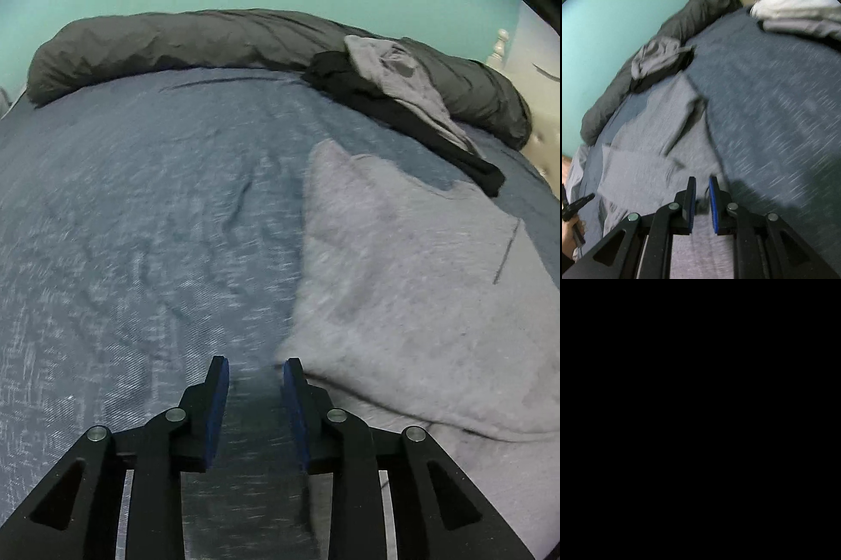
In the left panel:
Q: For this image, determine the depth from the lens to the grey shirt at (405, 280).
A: Roughly 20.3 centimetres from the viewpoint.
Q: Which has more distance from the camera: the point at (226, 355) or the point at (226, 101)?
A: I think the point at (226, 101).
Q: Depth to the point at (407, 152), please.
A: Depth: 38.9 centimetres.
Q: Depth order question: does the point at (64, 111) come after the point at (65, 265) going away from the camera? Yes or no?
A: Yes
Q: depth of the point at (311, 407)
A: The depth is 8.2 centimetres.
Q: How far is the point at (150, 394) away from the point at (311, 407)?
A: Looks like 11.1 centimetres.
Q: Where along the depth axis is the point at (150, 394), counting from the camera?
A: It's roughly 13.9 centimetres from the lens.
